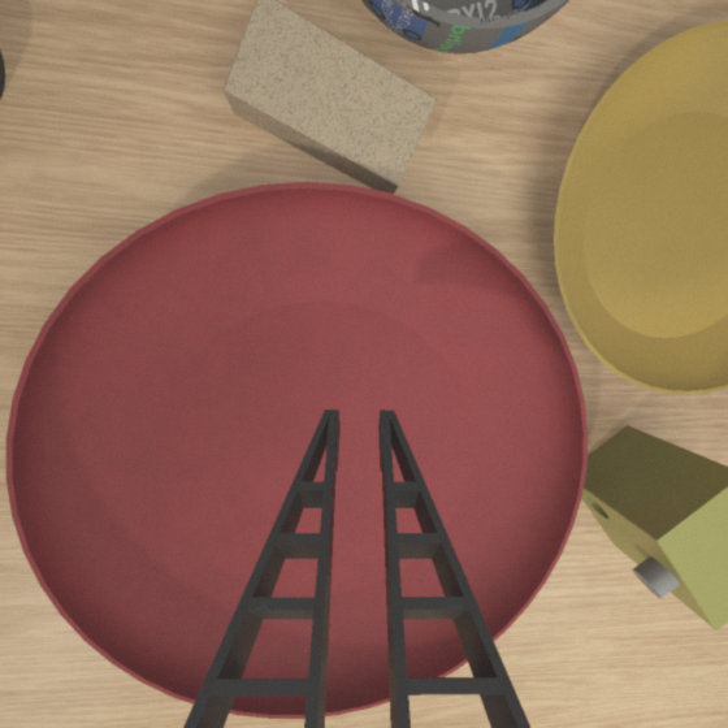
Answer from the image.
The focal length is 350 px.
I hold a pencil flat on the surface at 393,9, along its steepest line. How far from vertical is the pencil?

around 6 degrees

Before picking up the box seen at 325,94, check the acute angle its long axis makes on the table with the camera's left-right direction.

around 25 degrees

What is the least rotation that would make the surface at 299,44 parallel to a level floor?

around 0 degrees

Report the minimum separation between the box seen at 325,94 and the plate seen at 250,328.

around 1 cm

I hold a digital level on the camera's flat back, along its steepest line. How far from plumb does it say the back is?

around 78 degrees

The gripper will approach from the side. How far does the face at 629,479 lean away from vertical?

around 0 degrees

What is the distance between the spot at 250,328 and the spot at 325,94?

around 11 cm

